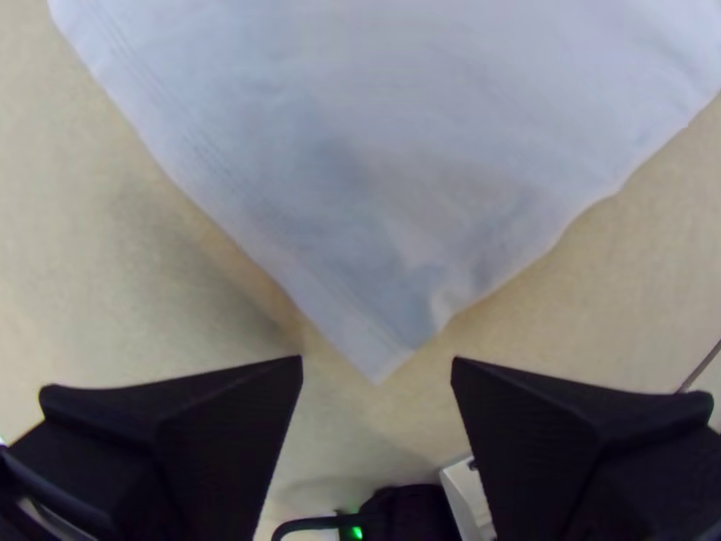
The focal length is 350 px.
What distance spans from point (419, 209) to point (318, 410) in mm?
89

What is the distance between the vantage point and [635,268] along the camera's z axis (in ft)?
0.43

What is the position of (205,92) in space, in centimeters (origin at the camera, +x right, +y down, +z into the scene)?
(-4.8, -5.4, 8.8)

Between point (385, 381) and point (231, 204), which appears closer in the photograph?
point (231, 204)

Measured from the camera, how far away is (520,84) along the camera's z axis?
9.7cm

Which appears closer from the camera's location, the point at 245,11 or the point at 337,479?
the point at 245,11

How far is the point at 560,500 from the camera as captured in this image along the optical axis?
1.80 inches

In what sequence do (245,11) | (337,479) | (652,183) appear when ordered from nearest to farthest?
1. (245,11)
2. (652,183)
3. (337,479)

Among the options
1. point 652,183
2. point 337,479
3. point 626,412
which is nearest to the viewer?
point 626,412

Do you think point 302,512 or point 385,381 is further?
point 302,512

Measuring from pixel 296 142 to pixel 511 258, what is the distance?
0.281 ft

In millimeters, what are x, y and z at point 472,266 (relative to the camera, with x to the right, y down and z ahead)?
(40, -1, 119)

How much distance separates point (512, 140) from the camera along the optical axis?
10.4 centimetres

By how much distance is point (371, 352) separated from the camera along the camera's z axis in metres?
0.13

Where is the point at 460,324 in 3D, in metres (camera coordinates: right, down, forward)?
(0.038, 0.020, 0.127)

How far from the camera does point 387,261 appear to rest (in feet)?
0.38

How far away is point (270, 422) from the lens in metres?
0.08

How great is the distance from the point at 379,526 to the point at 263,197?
159 mm

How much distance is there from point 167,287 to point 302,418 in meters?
0.08

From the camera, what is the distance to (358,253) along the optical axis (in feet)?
0.37

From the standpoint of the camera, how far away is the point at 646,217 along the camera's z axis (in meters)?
0.12

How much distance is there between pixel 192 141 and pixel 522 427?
0.385 feet

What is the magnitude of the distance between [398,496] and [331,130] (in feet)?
0.57
